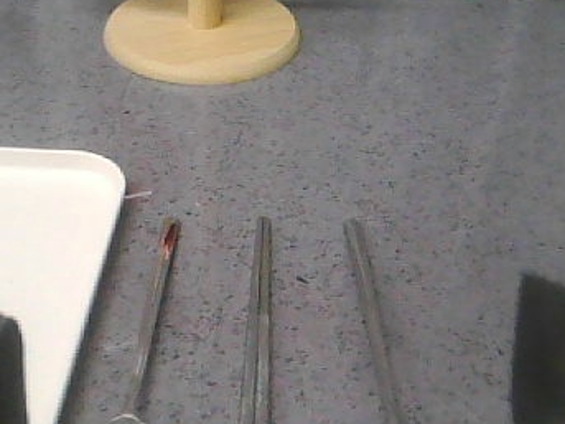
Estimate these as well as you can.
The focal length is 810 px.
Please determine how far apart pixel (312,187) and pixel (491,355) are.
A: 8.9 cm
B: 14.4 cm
B
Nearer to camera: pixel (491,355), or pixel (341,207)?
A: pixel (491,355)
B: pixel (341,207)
A
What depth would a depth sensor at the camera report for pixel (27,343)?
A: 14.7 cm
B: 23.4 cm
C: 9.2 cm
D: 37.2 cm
D
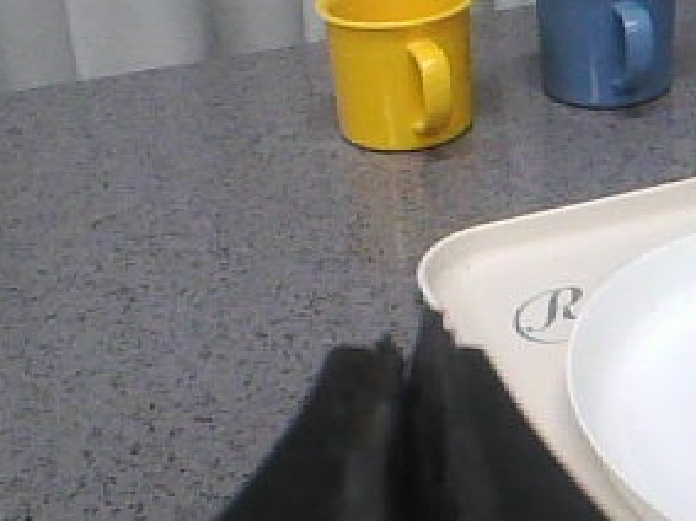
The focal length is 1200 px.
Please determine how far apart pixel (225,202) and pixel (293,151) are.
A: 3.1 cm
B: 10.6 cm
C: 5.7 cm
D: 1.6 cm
C
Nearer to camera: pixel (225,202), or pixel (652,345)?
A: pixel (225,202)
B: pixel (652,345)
B
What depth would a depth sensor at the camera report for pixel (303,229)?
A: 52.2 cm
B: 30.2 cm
A
